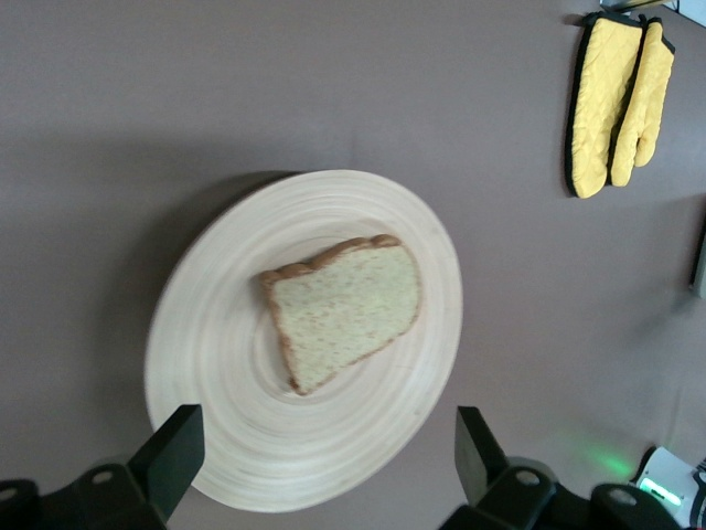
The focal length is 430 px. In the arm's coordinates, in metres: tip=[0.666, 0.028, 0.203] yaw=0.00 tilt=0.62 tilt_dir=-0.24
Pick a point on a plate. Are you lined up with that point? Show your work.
Plate: pixel (221, 331)
Where the gripper would land if lowered vertically: (200, 312)
Offset right in the picture ≈ 0.016 m
Offset up in the picture ≈ -0.022 m
Picture right, in the arm's axes = (cos(yaw), sin(yaw)) = (cos(0.00), sin(0.00)) = (1.000, 0.000)
Picture up, in the arm's axes = (-sin(yaw), cos(yaw)) = (0.000, 1.000)
Move = offset right · picture right + offset up · picture up = 0.016 · (1.000, 0.000) + (-0.022) · (0.000, 1.000) = (0.016, -0.022) m
Goal = tip + move = (0.666, 0.028) + (0.016, -0.022) = (0.682, 0.006) m
Distance to move = √(0.016² + (-0.022)²) = 0.027 m
Lined up (within 0.02 m)? 0.027 ≥ 0.02, so no
